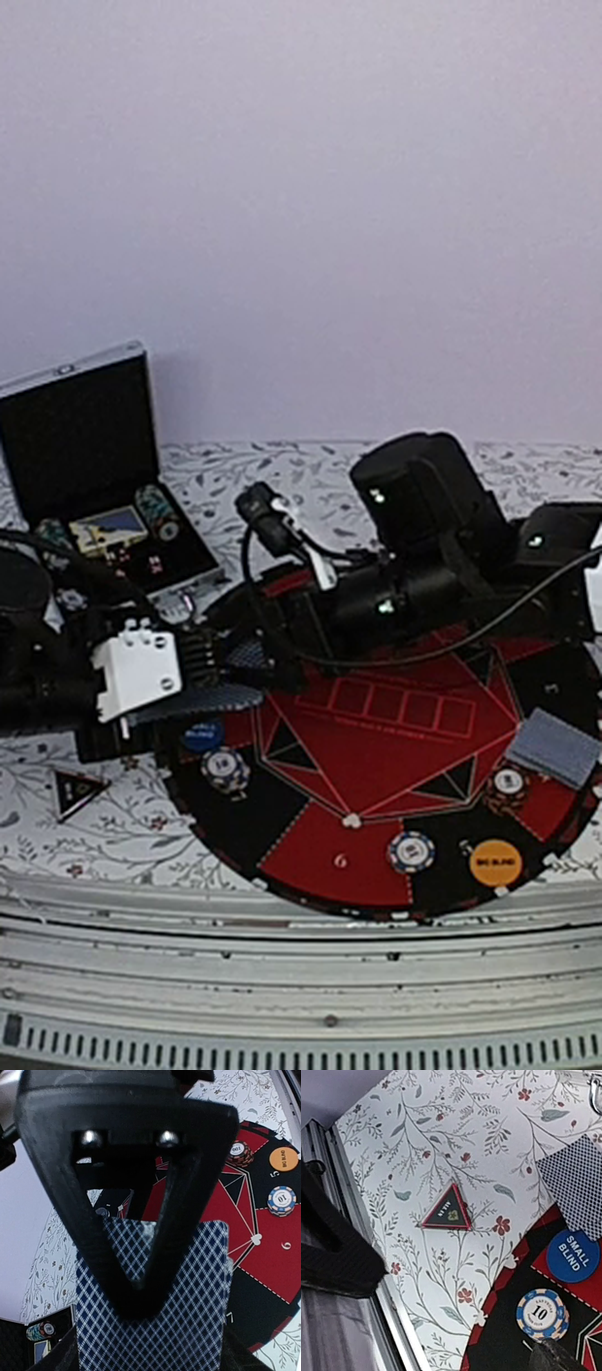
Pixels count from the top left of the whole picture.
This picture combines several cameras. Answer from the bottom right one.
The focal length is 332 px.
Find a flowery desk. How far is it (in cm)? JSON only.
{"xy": [468, 1106], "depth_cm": 41.0}
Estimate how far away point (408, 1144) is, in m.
0.440
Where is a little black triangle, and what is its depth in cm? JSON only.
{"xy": [444, 1212], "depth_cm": 35.9}
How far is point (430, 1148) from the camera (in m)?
0.414
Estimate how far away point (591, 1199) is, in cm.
27.4
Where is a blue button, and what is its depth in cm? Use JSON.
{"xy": [574, 1255], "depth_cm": 26.1}
